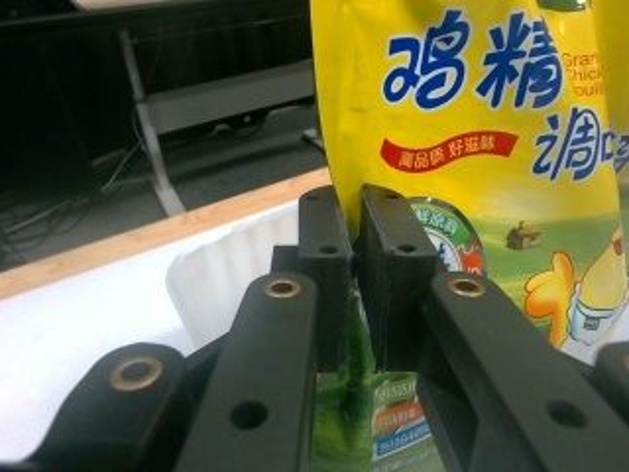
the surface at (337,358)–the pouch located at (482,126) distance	6 cm.
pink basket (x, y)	Not in view.
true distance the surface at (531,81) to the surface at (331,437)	10 cm.
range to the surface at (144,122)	150 cm.
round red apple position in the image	No round red apple in this image.
